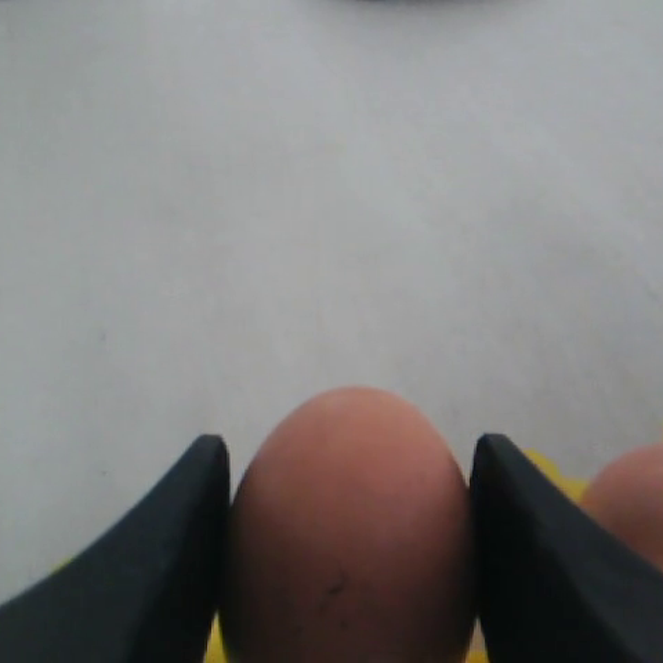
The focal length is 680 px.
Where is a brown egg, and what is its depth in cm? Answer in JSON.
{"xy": [350, 569], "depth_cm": 8.9}
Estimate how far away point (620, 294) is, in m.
0.26
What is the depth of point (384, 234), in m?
0.29
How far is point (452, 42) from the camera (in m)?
0.43
